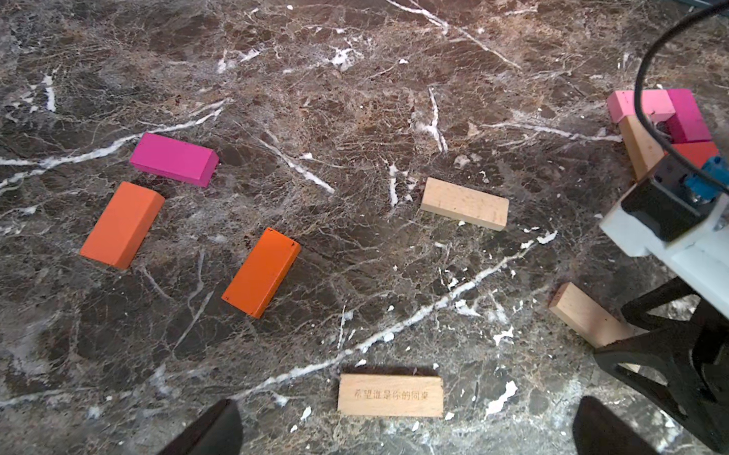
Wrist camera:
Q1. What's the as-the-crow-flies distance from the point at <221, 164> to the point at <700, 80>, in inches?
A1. Around 20.6 inches.

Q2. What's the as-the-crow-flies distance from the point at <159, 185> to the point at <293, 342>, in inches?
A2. Around 6.8 inches.

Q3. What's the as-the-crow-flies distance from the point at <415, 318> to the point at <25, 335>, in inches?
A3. Around 11.2 inches.

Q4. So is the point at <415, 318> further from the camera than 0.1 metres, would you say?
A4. Yes.

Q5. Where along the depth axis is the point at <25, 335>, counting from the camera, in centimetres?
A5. Around 27.8 centimetres.

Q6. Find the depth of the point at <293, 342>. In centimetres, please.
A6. Around 27.2 centimetres.

